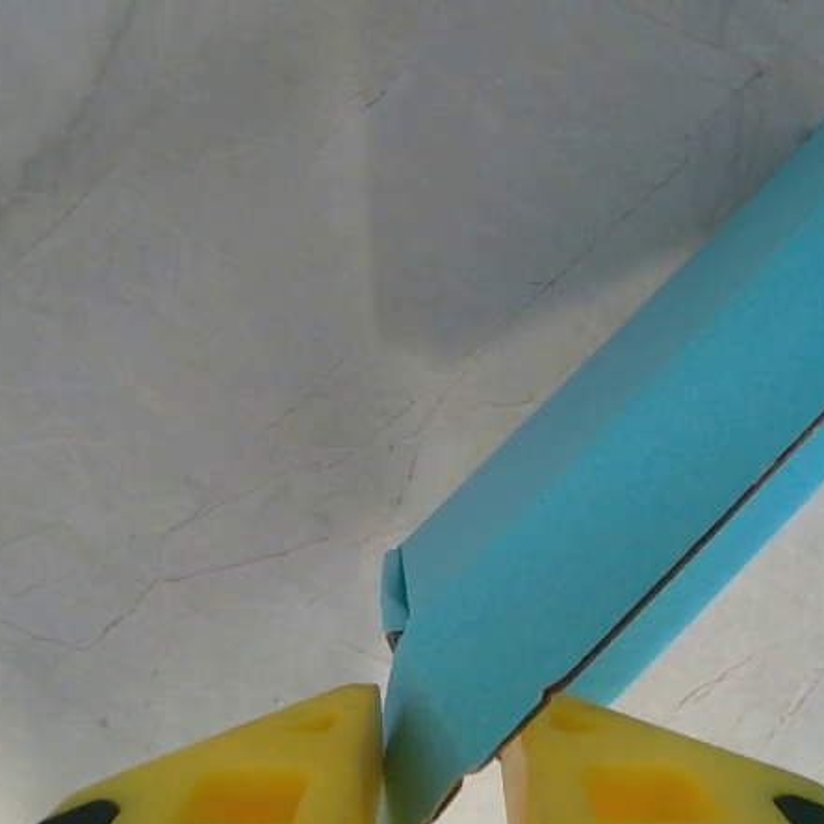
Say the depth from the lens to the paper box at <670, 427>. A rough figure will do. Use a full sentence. The estimated depth of the paper box at <670, 427> from the camera is 91 mm.
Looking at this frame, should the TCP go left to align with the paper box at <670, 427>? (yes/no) no
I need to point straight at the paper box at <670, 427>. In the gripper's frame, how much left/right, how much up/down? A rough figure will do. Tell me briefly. It's 29 mm to the right and 35 mm up.
